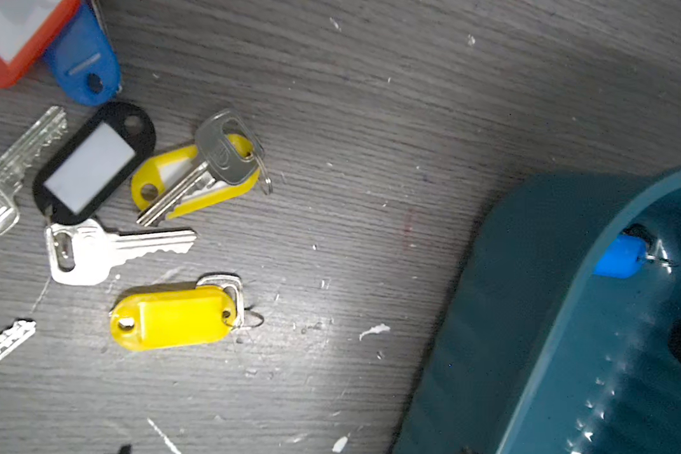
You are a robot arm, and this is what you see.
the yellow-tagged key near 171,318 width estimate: 0.9 inches.
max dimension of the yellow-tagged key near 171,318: 2.1 inches.
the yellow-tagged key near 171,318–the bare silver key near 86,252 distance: 1.6 inches.
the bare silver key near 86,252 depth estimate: 6.2 inches.
